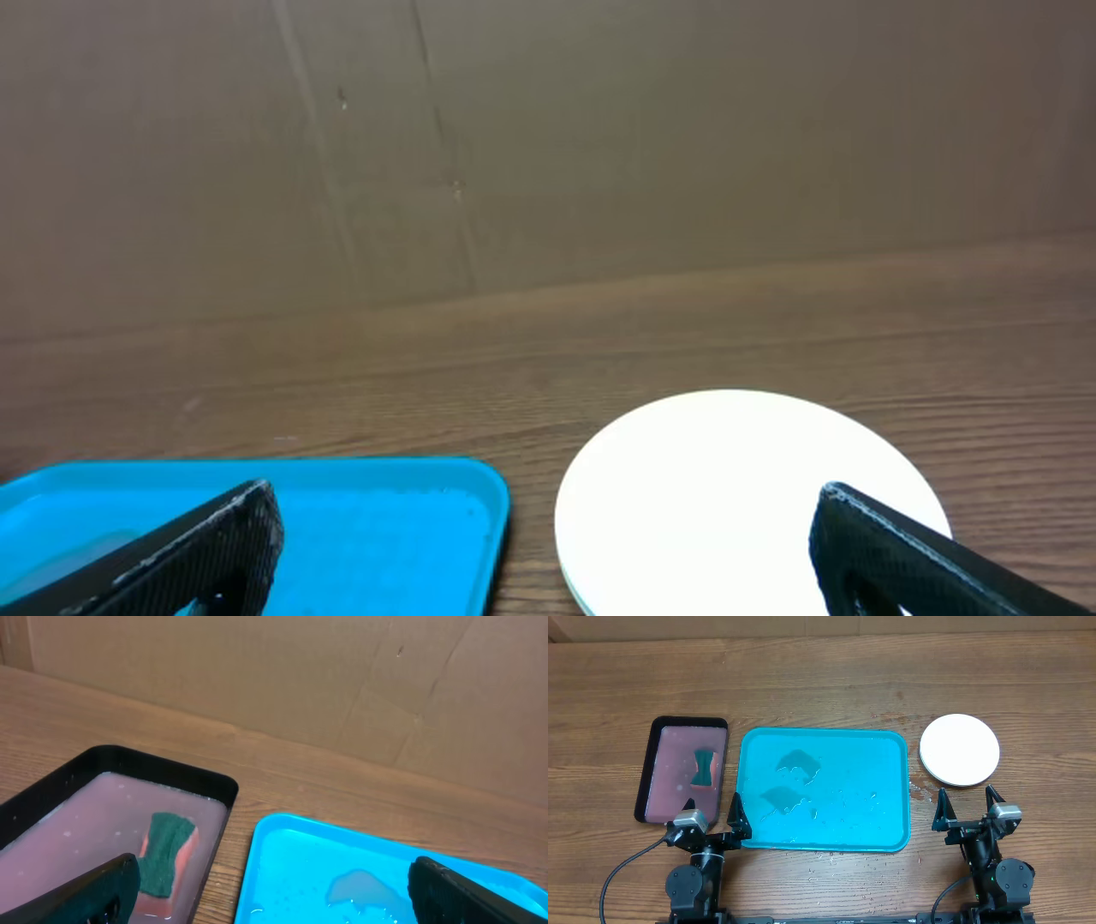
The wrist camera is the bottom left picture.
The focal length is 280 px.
Give me the side offset to the teal sponge at pixel 167,851, measured from the fingertips. Tell me briefly. -> Estimate: 9.5 cm to the left.
How far in front of the end effector tip, along its axis, is the teal sponge at pixel 167,851? Tell me briefly. -> Looks like 12.0 cm.
How much farther forward along the gripper's pointing direction is the black-rimmed tray at pixel 111,756 than the fingertips? Tell me briefly. -> 25.0 cm forward.
Should the end effector go left or right so it's aligned with the black-rimmed tray at pixel 111,756? Tell me briefly. -> Left, that's it.
